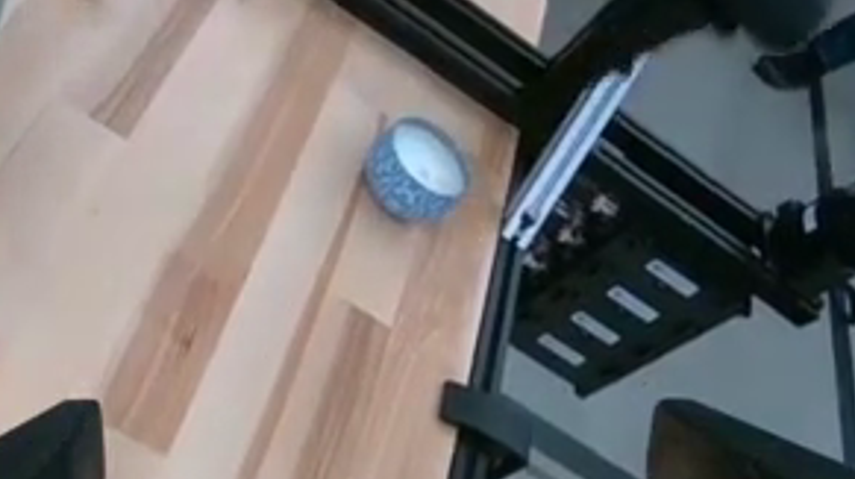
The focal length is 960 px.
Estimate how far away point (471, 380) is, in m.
0.610
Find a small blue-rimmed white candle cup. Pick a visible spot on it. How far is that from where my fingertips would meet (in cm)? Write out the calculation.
Where the fingertips would meet: pixel (386, 457), depth ≈ 11.0 cm
Small blue-rimmed white candle cup: pixel (418, 177), depth ≈ 65.1 cm
Ahead = object depth - fingertip depth = 65.1 - 11.0 = 54.1 cm
Right of the fingertips ≈ 7.2 cm
Down from the fingertips ≈ -9.6 cm
Total distance = √(ahead² + right² + down²) = √(54.1² + 7.2² + (-9.6)²) = 55.4 cm
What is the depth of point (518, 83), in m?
0.757
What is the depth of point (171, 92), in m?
0.643
